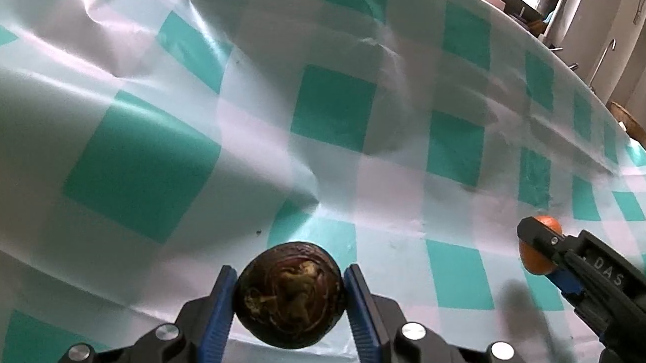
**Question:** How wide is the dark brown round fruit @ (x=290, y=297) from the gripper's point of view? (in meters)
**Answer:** 0.043 m

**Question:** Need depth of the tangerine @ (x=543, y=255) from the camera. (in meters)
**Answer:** 0.156 m

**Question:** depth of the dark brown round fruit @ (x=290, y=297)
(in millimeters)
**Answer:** 104 mm

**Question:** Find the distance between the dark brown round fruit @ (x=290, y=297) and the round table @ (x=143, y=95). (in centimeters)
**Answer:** 10.3 cm

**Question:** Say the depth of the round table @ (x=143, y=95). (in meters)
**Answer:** 0.118 m

